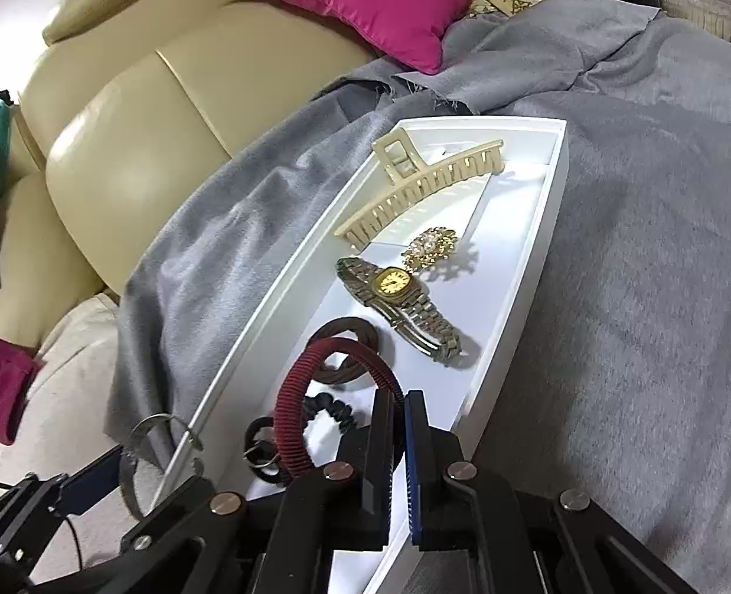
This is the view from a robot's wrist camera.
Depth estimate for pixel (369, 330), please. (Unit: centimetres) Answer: 20.2 centimeters from the camera.
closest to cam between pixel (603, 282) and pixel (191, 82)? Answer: Should be pixel (603, 282).
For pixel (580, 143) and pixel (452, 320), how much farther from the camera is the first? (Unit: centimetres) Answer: Pixel (580, 143) is farther by 4.8 centimeters.
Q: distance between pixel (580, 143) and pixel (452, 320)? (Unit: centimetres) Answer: roughly 19.4 centimeters
